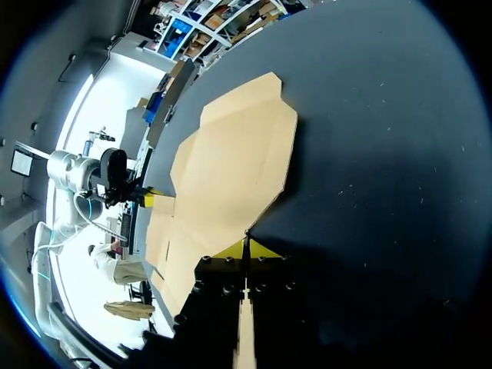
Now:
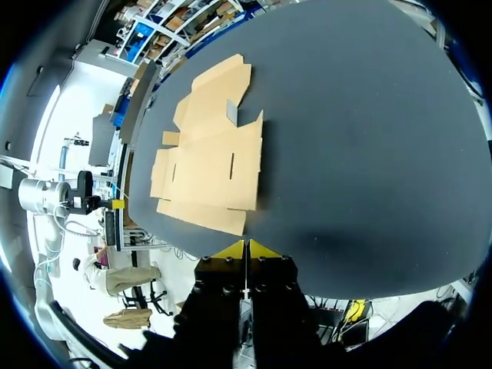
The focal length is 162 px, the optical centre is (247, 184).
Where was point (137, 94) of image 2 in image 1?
[170, 92]
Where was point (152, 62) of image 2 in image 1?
[190, 61]
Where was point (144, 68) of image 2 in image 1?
[181, 66]
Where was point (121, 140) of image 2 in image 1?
[147, 142]
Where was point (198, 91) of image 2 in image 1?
[206, 132]
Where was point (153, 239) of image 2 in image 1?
hidden
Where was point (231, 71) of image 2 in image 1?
[255, 111]
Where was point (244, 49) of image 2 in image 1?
[285, 64]
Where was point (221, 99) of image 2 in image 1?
[228, 179]
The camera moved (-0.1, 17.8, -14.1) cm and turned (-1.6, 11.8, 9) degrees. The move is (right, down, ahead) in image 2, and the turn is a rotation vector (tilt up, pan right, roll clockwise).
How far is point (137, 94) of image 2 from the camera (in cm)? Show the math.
In image 1: (170, 92)
Lens distortion: too large to triangulate
Depth ≈ 145.2 cm
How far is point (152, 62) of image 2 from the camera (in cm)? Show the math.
In image 1: (190, 61)
Lens distortion: too large to triangulate
Depth ≈ 155.4 cm
